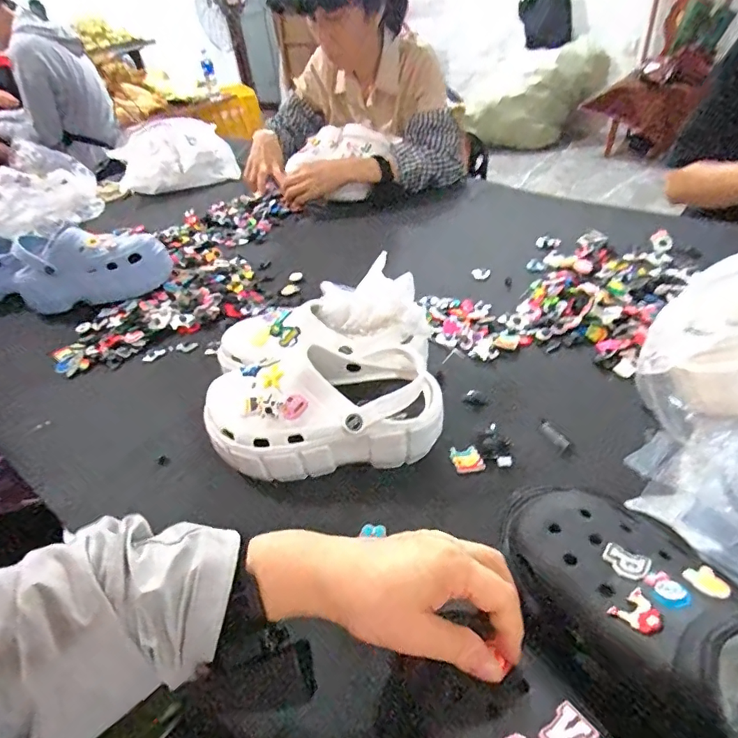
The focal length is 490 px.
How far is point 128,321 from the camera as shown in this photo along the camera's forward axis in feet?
2.500

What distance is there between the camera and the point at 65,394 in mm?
671

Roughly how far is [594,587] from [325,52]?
115.8cm

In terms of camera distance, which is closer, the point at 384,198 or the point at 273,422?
the point at 273,422

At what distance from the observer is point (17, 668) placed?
227 mm

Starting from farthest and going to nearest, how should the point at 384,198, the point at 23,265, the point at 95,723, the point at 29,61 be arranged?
the point at 29,61 → the point at 384,198 → the point at 23,265 → the point at 95,723

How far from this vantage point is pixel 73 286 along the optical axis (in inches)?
32.05

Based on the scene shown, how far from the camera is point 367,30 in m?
1.045

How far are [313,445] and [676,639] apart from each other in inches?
12.04

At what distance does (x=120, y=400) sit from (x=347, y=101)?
0.925 meters

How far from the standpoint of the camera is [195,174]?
123.3 centimetres

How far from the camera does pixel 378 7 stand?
3.330 feet

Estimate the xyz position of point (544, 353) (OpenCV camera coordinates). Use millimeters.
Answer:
(220, -20, 609)

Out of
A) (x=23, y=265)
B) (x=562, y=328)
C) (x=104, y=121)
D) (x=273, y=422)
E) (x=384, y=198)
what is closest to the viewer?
(x=273, y=422)

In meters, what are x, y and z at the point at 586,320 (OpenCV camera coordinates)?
(0.285, -0.063, 0.638)

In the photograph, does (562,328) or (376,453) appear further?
(562,328)

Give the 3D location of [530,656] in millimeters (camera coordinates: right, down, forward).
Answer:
(102, 181, 307)

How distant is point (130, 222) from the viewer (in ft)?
4.020

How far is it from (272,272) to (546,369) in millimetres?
511

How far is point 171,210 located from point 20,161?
1.441ft

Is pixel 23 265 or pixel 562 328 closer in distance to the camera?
pixel 562 328

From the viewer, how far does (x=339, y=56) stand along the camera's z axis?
3.523ft

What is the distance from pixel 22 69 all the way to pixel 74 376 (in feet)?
5.320
